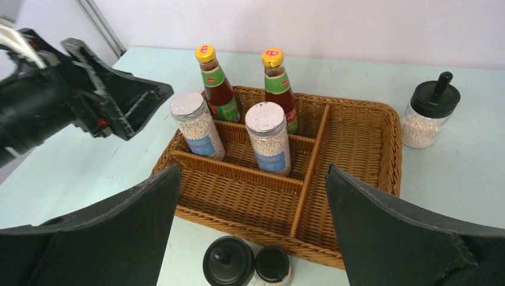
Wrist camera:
**Question:** Distance of the wicker tray near (x=267, y=208) from the lens?
[a] 446mm
[b] 1425mm
[c] 797mm
[d] 249mm
**Answer:** a

**Question:** Looking down the gripper's axis, how far ahead of the tips is the bottle near (x=220, y=96)?
[a] 286mm
[b] 407mm
[c] 579mm
**Answer:** a

**Question:** To grab the bottle near (x=220, y=96), do I steer left or right?
[a] right
[b] left
**Answer:** b

**Question:** How far is the wicker tray near (x=267, y=208) laterally from where the fingertips are?
[a] left: 25mm
[b] right: 25mm
**Answer:** b

